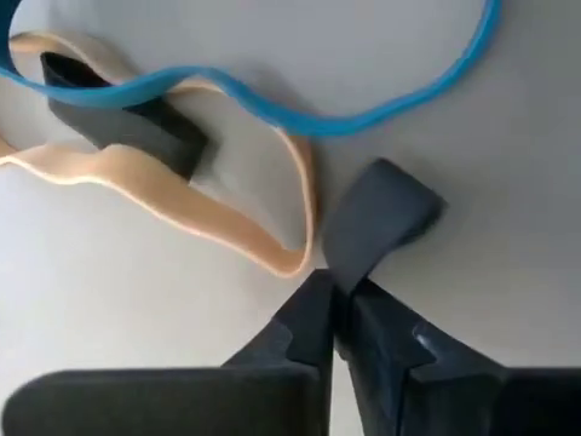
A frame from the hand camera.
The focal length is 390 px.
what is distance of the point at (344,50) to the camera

4.3 in

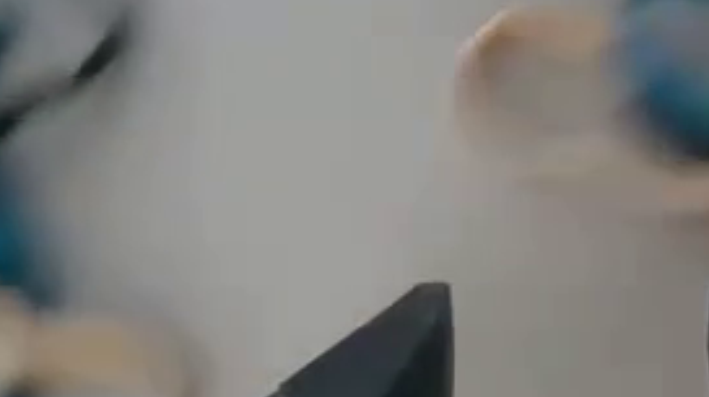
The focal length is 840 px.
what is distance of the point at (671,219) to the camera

9.5 in

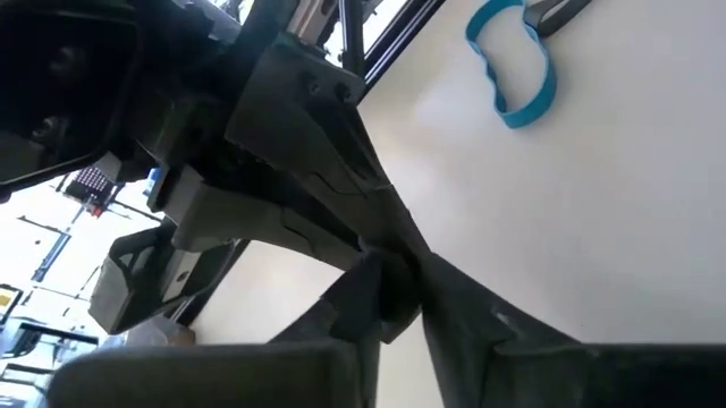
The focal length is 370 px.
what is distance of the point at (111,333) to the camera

5.2 in

